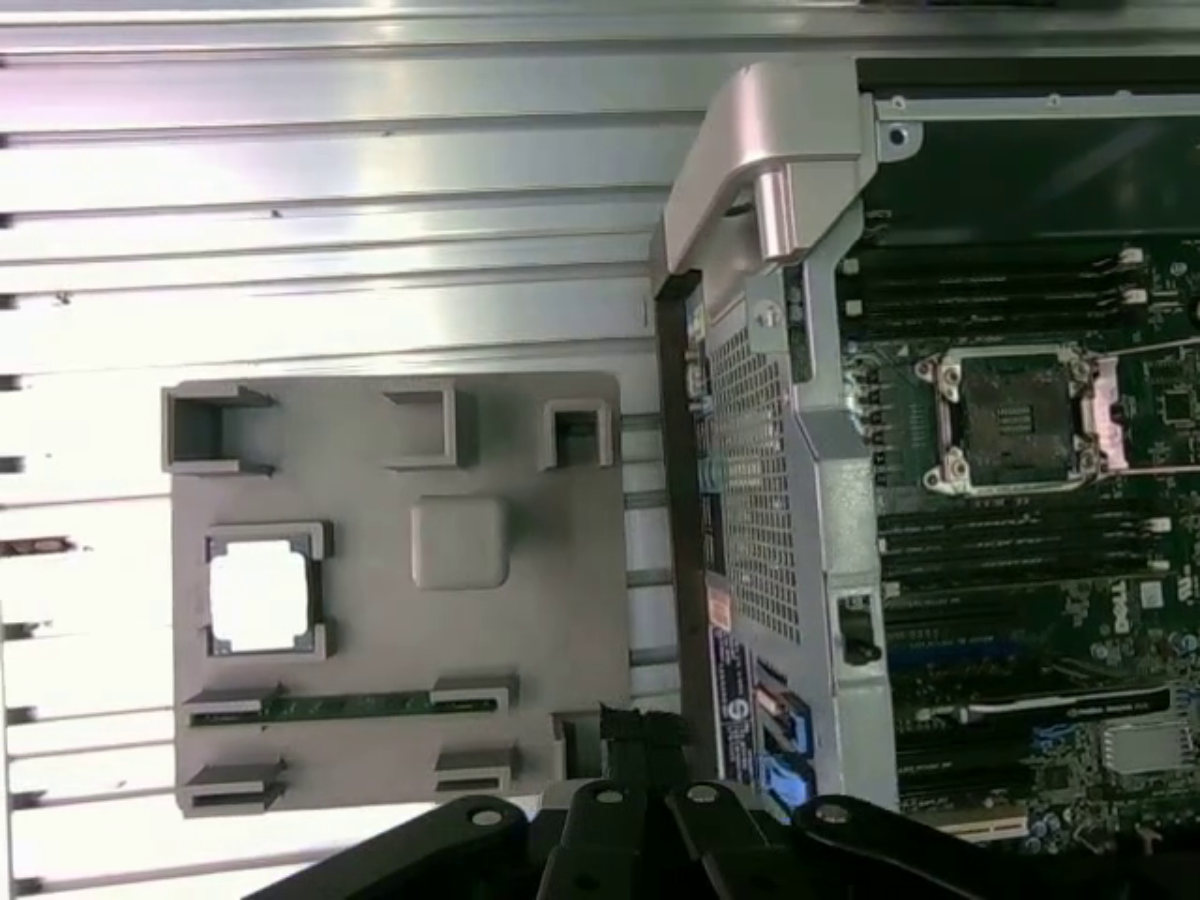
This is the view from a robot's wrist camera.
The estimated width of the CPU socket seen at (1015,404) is 81 mm.
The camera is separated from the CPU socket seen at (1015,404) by 375 mm.
